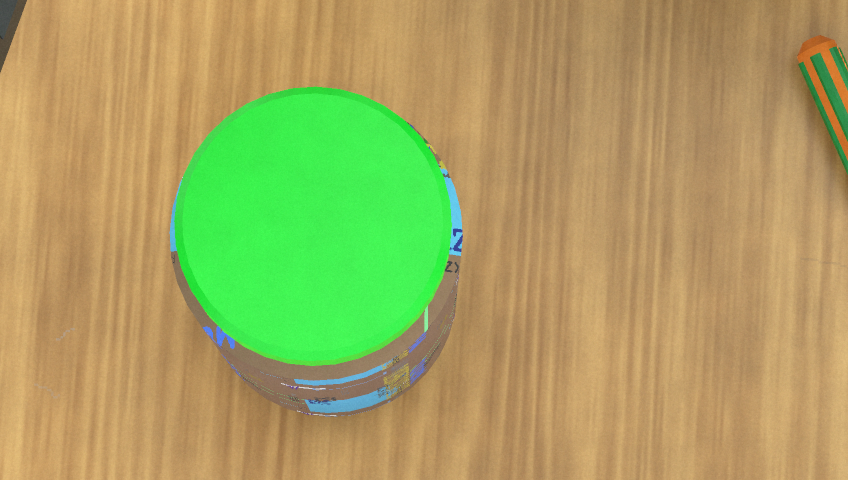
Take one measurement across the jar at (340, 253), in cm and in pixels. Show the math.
Actual span ≈ 6.8 cm
Edges: (170, 236), (459, 265)
Span in pixels = √((459 - 170)² + (265 - 236)²) = 290 px
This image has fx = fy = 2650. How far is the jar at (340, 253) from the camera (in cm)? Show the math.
Depth = focal length × actual span / span in pixels = 2650 × 6.8 / 290 = 62.1 cm
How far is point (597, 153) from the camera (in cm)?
73.3
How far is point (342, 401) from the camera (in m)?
0.673
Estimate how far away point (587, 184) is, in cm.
73.2
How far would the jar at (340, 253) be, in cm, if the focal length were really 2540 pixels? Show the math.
Depth = focal length × actual span / span in pixels = 2540 × 6.8 / 290 = 59.6 cm
